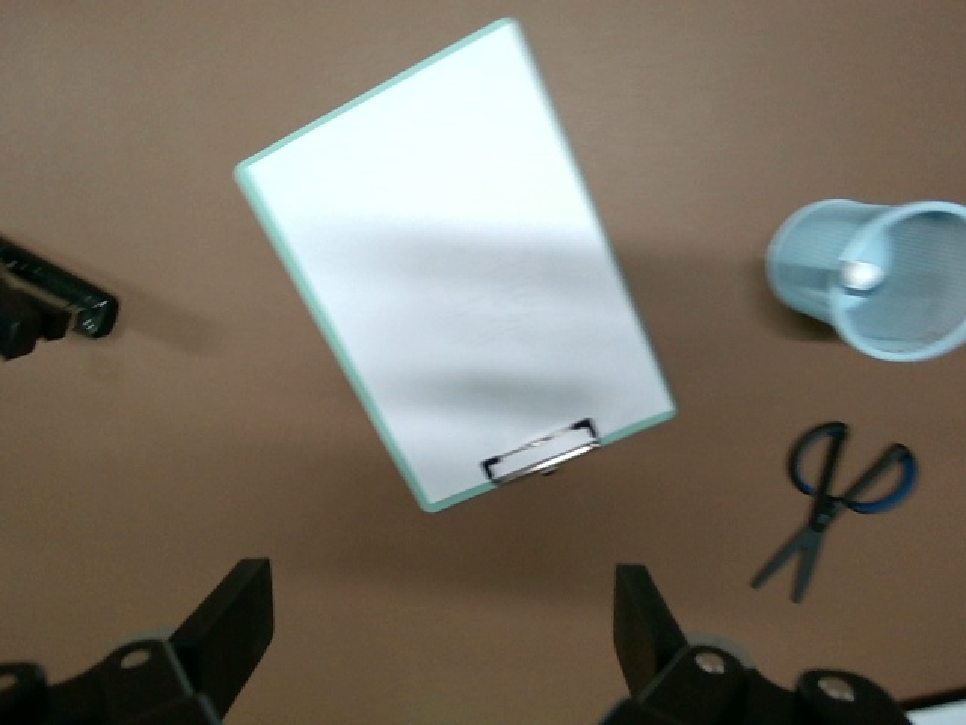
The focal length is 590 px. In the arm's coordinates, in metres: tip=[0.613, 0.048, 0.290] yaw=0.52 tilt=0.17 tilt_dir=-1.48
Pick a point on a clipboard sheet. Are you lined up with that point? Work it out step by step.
Clipboard sheet: at (427, 215)
Going straight down, the gripper lands at: (495, 340)
Error right in the image ≈ -0.048 m
Error up in the image ≈ 0.093 m
Image right, in the arm's axes = (cos(yaw), sin(yaw)) = (cos(0.52), sin(0.52)) = (0.868, 0.497)
Image up, in the arm's axes = (-sin(yaw), cos(yaw)) = (-0.497, 0.868)
Move = error right × image right + error up × image up = -0.048 × (0.868, 0.497) + 0.093 × (-0.497, 0.868) = (-0.088, 0.057) m
Goal = tip + move = (0.613, 0.048) + (-0.088, 0.057) = (0.525, 0.105) m
Distance to move = √((-0.088)² + 0.057²) = 0.105 m
Lined up (within 0.02 m)? 0.105 ≥ 0.02, so no
